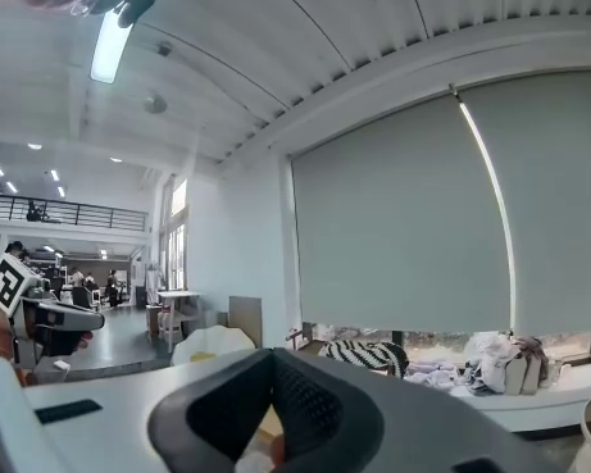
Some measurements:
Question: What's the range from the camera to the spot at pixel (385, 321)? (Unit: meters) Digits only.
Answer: 1.372

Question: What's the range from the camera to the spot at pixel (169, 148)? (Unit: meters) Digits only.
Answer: 2.113

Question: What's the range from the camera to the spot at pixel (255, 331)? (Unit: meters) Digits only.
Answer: 1.941

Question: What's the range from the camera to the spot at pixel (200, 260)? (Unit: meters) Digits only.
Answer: 2.951

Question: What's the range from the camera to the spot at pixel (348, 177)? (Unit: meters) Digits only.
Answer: 1.748

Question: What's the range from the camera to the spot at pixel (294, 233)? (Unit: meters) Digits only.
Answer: 2.038

